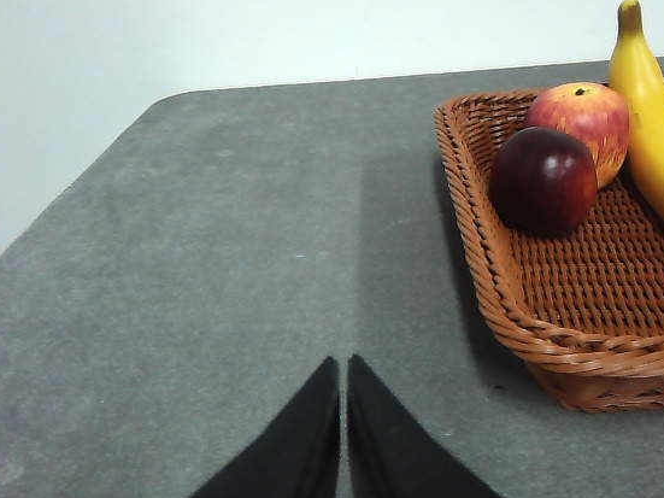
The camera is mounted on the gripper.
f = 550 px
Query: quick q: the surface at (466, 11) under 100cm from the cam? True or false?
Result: True.
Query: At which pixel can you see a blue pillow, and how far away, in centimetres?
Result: I can't spot any blue pillow.
